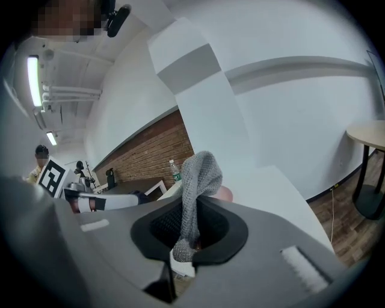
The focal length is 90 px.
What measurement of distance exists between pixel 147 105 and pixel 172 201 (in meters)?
1.052

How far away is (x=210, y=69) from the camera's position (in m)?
0.499

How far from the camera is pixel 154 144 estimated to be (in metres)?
1.105

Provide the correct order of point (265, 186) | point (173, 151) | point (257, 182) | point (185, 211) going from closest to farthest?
point (185, 211) < point (265, 186) < point (257, 182) < point (173, 151)

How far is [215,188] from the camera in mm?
108

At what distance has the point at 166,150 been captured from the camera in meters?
1.050

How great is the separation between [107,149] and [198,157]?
2.176 meters

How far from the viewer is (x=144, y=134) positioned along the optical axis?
3.741 ft

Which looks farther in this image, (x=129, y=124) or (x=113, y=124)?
(x=113, y=124)

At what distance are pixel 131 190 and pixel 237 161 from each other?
1.312 m

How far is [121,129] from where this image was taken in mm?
1119

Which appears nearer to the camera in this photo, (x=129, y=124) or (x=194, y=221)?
(x=194, y=221)

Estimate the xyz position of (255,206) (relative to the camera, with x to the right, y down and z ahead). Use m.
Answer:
(0.248, 0.219, 0.285)

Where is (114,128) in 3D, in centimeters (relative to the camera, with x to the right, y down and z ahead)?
(-129.7, -36.9, 120.2)

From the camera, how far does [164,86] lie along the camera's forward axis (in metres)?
0.746

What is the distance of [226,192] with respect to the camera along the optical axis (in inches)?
16.22

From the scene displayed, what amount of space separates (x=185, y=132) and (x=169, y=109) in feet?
0.898

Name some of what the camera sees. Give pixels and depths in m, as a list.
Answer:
- cloth [197, 184]: 0.091 m
